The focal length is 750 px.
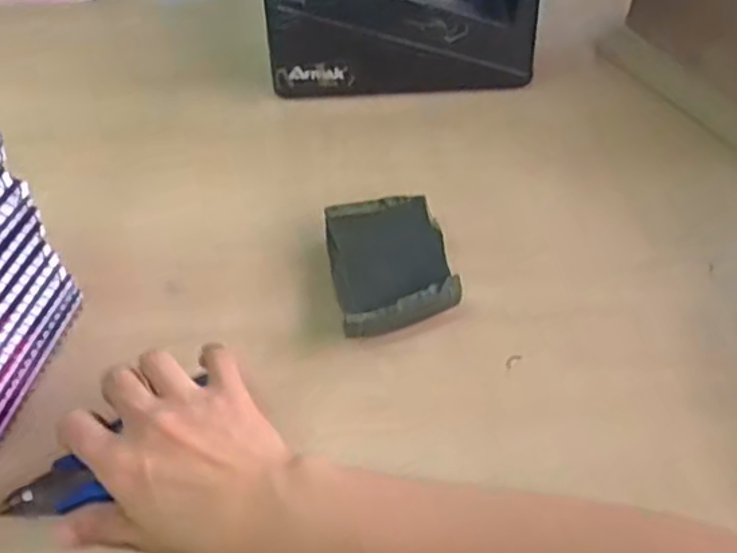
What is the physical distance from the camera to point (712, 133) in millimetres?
564

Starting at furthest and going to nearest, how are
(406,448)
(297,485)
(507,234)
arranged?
(507,234)
(406,448)
(297,485)

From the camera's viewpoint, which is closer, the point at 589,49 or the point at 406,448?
the point at 406,448

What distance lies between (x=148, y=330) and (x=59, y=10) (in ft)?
1.17

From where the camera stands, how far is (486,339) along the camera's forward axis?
0.47 metres

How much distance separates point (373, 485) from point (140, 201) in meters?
0.27

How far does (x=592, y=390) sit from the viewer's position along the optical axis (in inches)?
17.72

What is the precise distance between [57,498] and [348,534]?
16.1cm

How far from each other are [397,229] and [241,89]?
20.4 cm

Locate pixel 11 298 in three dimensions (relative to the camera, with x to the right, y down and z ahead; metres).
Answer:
(-0.186, 0.011, 0.399)

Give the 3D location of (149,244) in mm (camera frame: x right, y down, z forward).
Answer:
(-142, -21, 493)

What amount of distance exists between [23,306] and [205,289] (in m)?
0.11

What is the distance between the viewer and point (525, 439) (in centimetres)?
43.9

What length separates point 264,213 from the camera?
50.3 centimetres

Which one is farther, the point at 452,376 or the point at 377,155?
the point at 377,155

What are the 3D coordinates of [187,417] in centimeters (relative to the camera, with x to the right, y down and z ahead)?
(-8.6, 6.7, 36.3)

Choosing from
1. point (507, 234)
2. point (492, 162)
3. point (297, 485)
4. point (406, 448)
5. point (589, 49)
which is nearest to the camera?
point (297, 485)

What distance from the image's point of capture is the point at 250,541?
33.3cm

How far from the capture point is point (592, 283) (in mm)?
493

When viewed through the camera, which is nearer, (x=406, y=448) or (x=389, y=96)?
(x=406, y=448)

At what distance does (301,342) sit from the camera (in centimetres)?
45.3

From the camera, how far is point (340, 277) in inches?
18.82

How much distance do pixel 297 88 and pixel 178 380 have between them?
275mm
